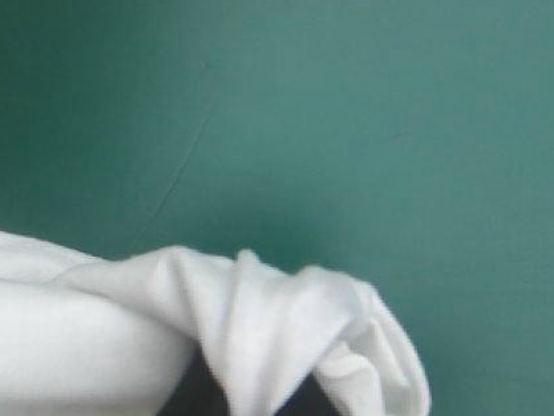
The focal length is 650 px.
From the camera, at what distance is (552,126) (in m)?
0.18

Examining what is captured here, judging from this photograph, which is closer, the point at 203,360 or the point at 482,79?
the point at 203,360

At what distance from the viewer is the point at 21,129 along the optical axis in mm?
176

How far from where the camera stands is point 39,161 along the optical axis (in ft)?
0.57

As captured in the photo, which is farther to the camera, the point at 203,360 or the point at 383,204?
the point at 383,204

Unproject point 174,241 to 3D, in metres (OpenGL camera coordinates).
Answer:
(-0.027, -0.009, -0.173)

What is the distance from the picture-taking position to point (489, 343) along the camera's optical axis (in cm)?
17.3

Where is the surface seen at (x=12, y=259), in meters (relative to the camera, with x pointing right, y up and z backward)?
(-0.065, -0.013, -0.159)

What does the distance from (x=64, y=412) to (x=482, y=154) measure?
0.397 feet

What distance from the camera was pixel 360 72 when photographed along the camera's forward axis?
7.01 inches

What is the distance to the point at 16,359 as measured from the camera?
130 mm

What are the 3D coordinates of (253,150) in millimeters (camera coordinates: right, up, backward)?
(-6, 15, -176)

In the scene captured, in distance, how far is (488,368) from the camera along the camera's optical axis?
17.2 centimetres

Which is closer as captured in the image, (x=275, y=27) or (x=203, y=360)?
(x=203, y=360)

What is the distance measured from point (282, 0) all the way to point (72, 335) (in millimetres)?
105

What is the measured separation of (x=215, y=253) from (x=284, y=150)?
0.108 feet

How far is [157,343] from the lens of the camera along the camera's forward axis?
12.7 centimetres

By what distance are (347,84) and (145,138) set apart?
5.6 centimetres

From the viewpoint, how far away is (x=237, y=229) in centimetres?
17.4

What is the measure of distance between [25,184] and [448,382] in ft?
0.40

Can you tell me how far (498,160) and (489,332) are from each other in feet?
0.15
